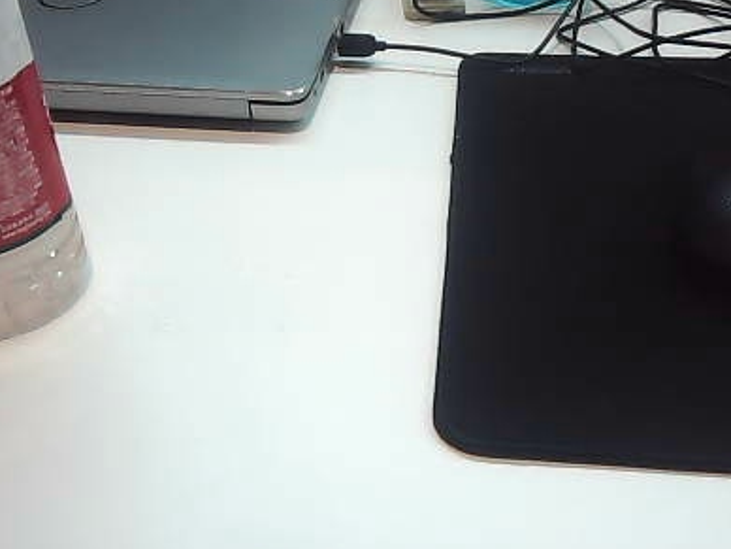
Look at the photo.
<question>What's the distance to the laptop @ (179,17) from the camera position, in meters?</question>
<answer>0.481</answer>
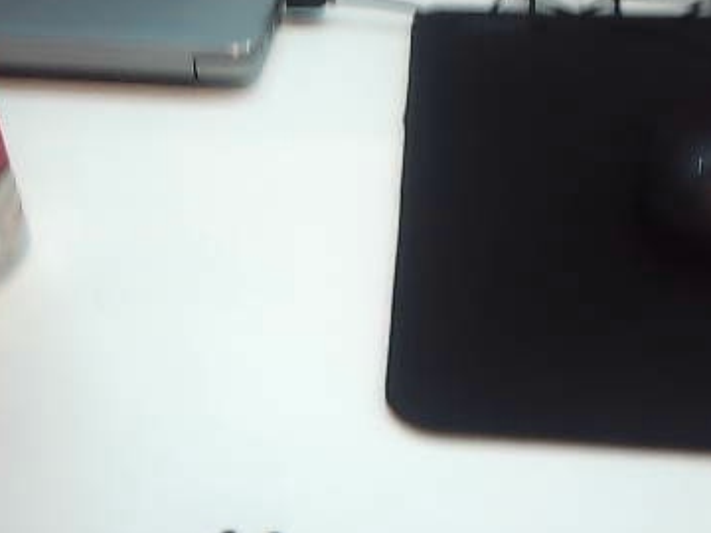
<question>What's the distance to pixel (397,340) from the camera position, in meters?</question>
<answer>0.288</answer>
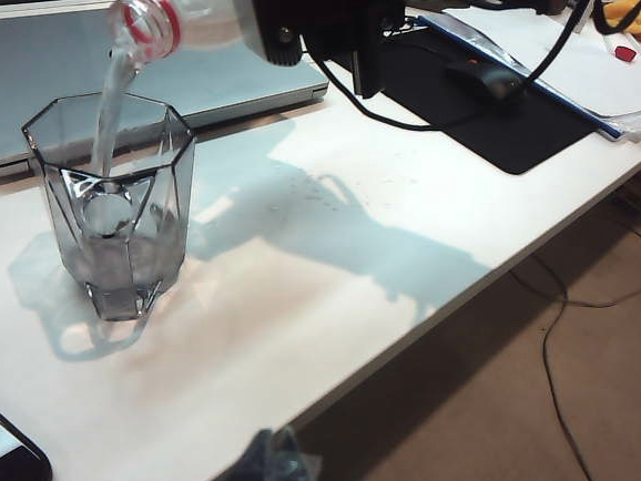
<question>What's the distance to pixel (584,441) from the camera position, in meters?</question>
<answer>1.237</answer>
